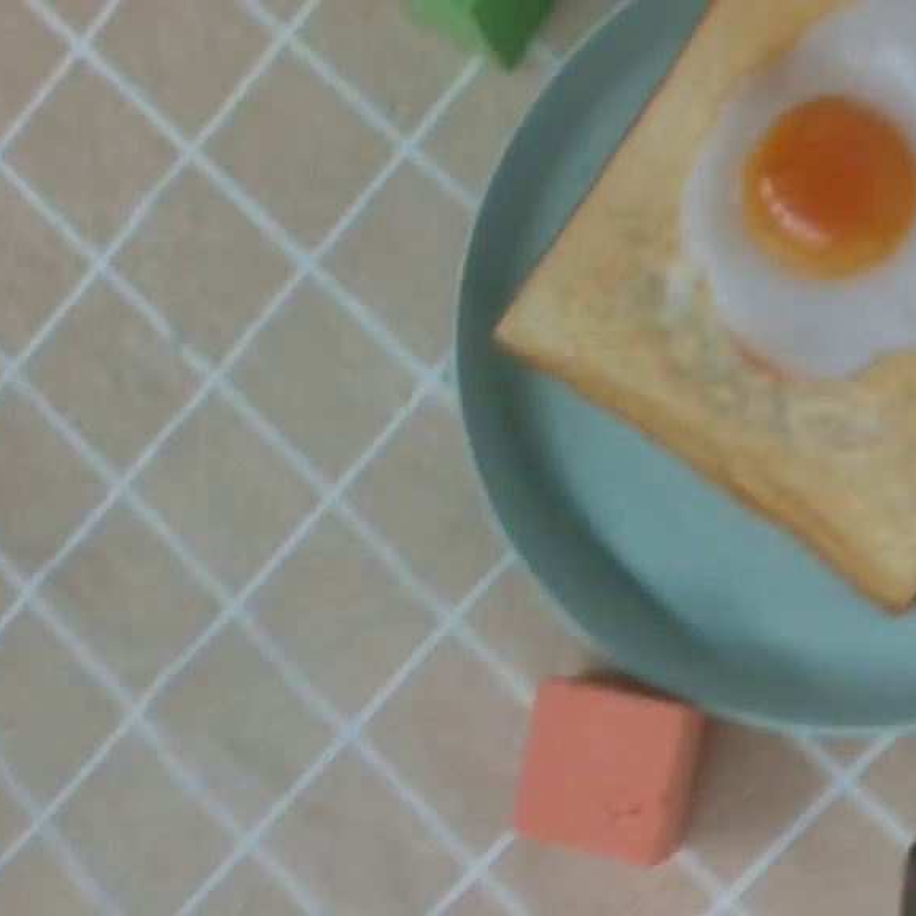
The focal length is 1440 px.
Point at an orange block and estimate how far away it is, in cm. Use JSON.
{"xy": [608, 773], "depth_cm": 32.2}
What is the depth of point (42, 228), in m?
0.412
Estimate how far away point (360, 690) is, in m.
0.376
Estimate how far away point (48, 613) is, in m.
0.404
